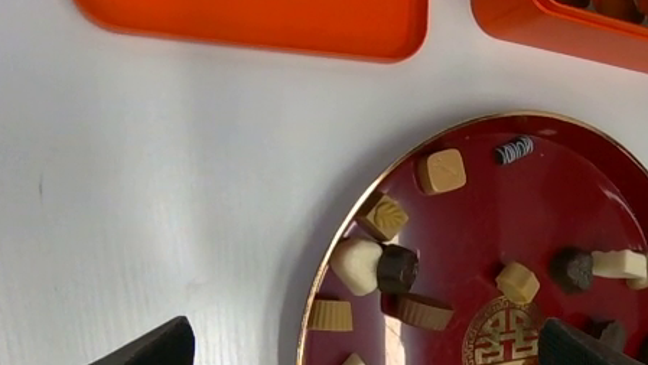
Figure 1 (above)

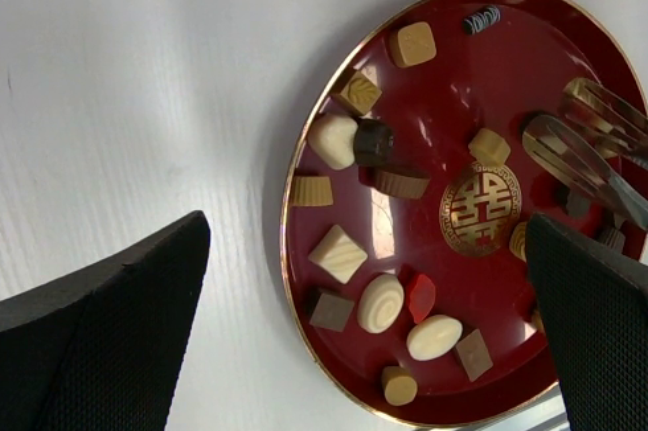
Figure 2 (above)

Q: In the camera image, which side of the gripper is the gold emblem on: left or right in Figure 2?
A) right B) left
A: A
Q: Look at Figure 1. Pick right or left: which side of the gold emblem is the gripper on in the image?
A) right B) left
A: B
